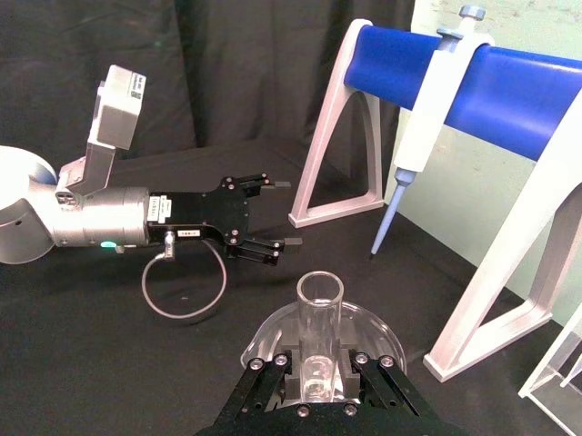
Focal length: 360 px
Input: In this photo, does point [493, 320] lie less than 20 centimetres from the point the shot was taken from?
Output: No.
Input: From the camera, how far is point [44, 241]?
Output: Around 32.6 centimetres.
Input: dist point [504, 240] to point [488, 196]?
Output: Around 54.5 centimetres.
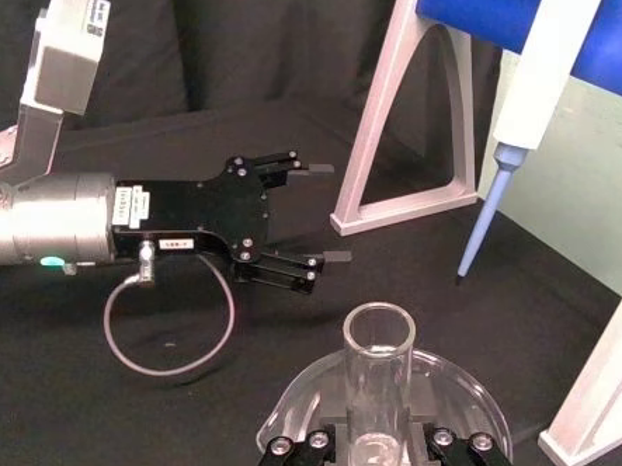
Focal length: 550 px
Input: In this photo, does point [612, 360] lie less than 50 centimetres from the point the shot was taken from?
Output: Yes.
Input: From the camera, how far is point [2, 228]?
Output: Around 31.9 centimetres.
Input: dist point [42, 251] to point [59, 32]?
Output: Around 14.8 centimetres.
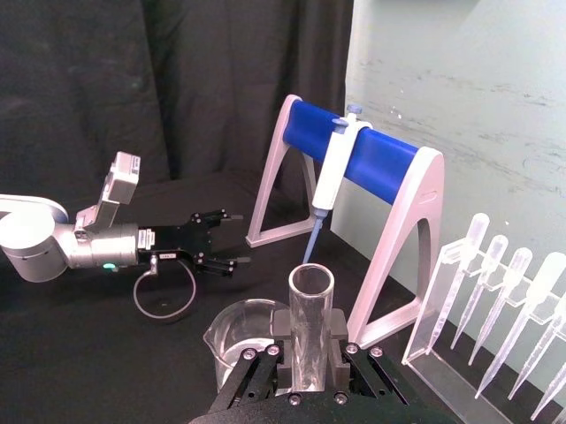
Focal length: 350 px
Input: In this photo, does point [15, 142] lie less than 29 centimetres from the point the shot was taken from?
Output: No.
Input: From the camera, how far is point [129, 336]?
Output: Around 47.2 centimetres.
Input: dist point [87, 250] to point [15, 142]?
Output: Around 43.2 centimetres.
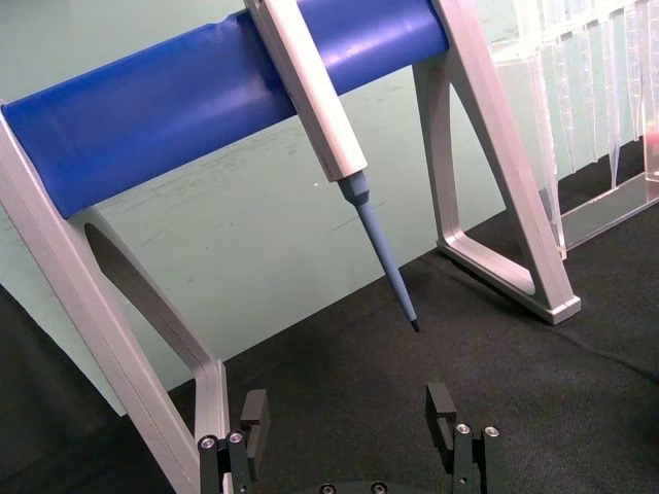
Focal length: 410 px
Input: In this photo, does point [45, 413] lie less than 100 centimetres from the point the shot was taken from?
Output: Yes.
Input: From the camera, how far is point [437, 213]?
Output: Around 40.6 centimetres.
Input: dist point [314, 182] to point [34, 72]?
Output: Around 41.6 centimetres.
